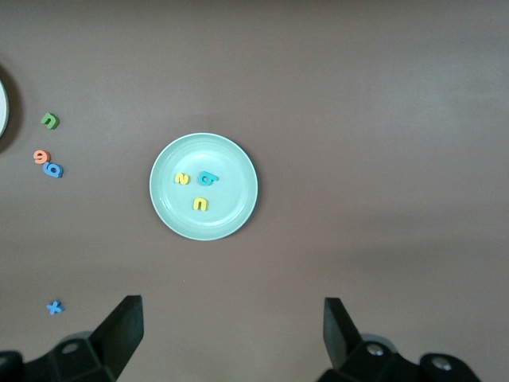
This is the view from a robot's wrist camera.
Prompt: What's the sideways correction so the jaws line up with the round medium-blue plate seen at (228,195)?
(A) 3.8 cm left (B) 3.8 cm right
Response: (A) 3.8 cm left

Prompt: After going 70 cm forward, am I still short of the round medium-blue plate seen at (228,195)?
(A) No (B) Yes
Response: (A) No

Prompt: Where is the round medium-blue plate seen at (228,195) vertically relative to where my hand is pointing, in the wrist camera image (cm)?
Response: 0.5 cm up.

